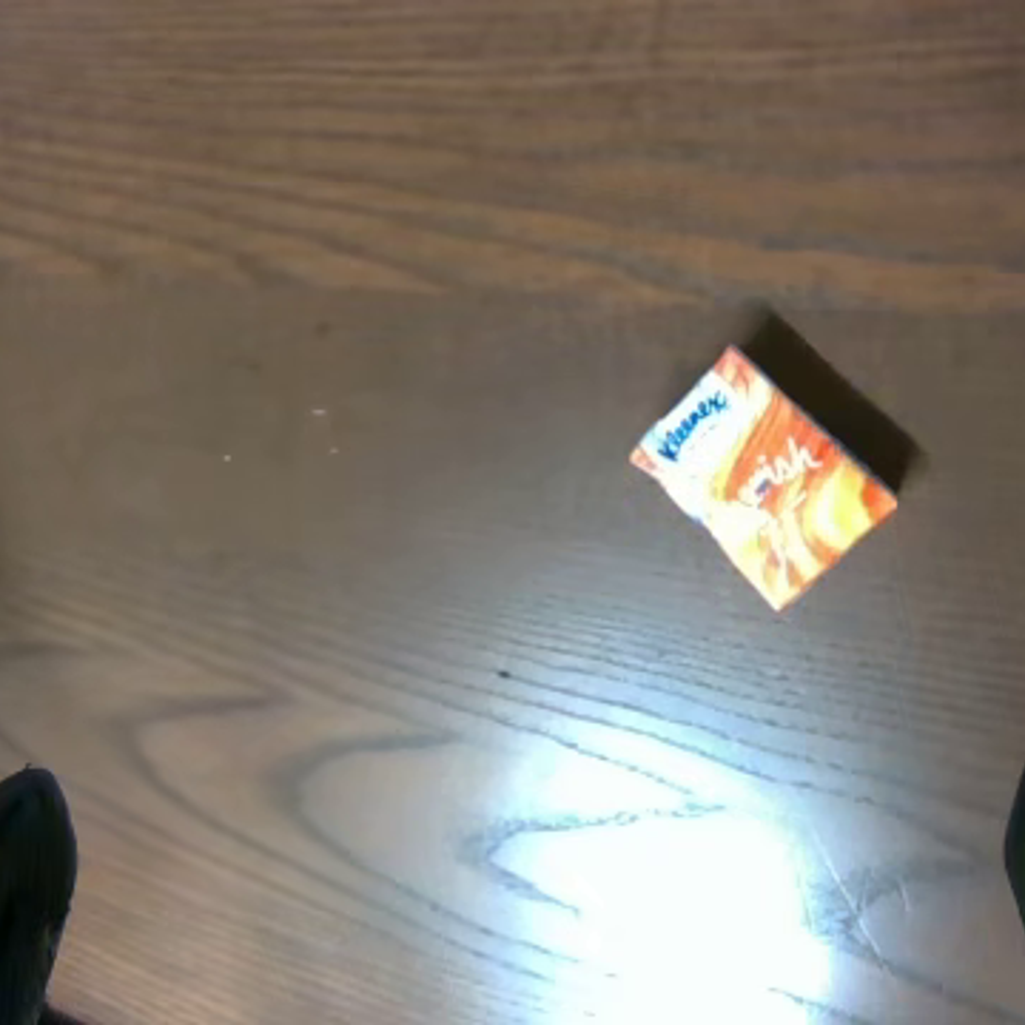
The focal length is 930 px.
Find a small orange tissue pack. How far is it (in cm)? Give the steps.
Location: (764, 479)
Endpoints: (683, 400), (840, 557)
Size in the image = √((840 - 683)² + (557 - 400)²) = 222 px
Physical size ≈ 7.0 cm
Distance = focal length × physical size / size in the image = 930 × 7.0 / 222 = 29.3 cm
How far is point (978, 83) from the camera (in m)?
0.292
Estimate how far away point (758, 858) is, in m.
0.336
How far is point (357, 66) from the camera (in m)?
0.375
